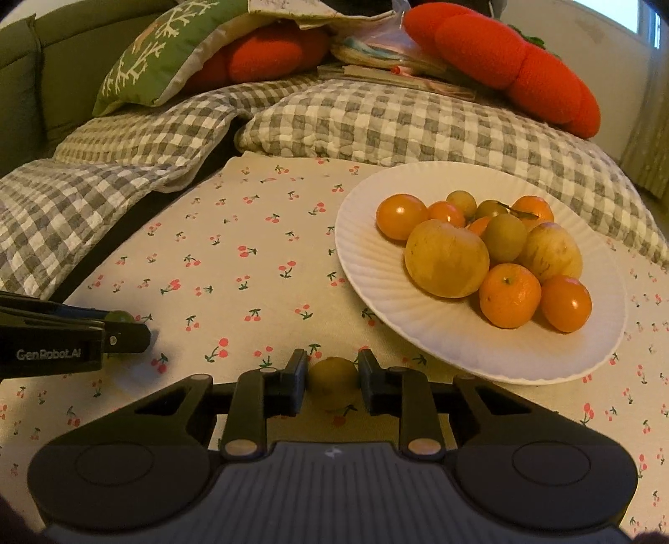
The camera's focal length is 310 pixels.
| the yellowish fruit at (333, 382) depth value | 12.4 cm. |
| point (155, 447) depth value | 5.0 cm. |
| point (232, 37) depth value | 36.6 cm. |
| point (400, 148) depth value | 30.7 cm. |
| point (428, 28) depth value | 32.0 cm. |
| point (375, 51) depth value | 43.8 cm. |
